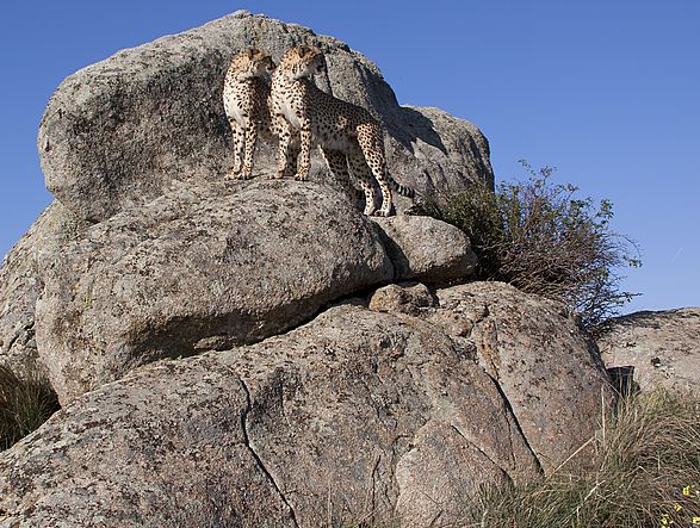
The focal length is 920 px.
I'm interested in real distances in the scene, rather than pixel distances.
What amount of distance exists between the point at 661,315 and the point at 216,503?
25.5 feet

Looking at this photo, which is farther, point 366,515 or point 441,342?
point 441,342

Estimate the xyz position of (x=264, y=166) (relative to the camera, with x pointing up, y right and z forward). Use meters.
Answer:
(1.29, -1.14, 12.17)

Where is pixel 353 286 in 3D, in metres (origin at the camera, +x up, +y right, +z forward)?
(-0.23, 0.03, 9.32)

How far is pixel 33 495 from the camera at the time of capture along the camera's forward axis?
6572mm

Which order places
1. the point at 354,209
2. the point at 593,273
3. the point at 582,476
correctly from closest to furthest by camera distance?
1. the point at 582,476
2. the point at 354,209
3. the point at 593,273

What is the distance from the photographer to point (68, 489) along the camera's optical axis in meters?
6.59

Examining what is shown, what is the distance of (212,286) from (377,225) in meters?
2.51

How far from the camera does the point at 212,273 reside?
27.9ft

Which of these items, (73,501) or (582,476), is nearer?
(73,501)

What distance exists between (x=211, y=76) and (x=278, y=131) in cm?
187

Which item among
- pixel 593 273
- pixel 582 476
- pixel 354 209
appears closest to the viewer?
pixel 582 476

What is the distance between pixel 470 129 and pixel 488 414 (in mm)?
9320

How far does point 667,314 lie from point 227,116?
6.41m

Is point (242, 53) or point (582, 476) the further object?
point (242, 53)

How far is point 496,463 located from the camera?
8.11m

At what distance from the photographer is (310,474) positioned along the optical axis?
7.37m

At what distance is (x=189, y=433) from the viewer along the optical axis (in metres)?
7.21

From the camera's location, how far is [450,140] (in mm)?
15962

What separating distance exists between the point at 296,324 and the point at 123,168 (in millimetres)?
3708

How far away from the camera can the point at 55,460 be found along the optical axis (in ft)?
22.4

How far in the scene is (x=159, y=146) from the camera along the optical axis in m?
11.5

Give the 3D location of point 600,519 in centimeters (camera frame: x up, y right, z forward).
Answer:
(-217, 212, 785)
